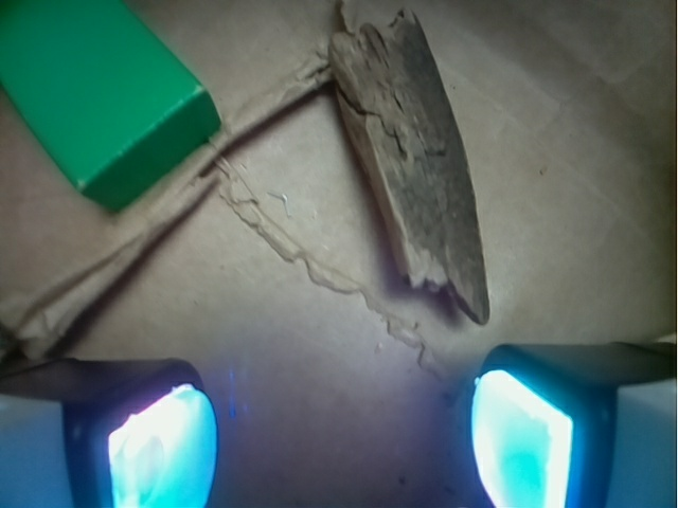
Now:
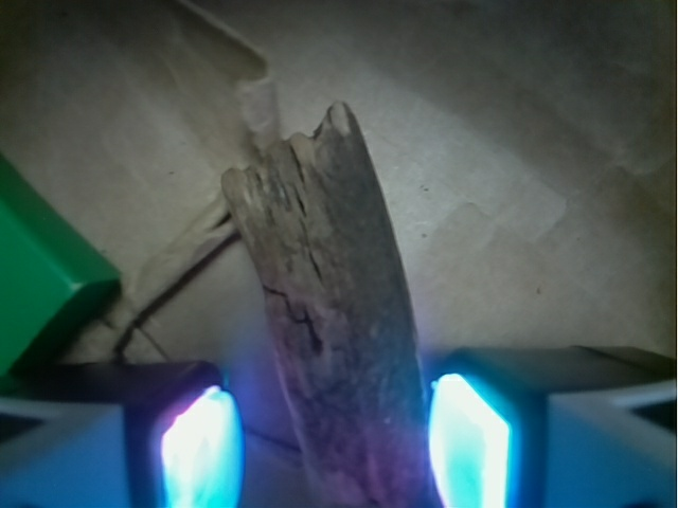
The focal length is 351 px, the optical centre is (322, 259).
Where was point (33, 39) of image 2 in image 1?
out of view
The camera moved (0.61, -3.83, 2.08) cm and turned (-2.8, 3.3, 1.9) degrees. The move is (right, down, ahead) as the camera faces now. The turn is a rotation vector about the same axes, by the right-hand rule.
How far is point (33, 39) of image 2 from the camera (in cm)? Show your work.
Same point in image 1: out of view, so can't triangulate
Depth by eye ~ 5.5 cm
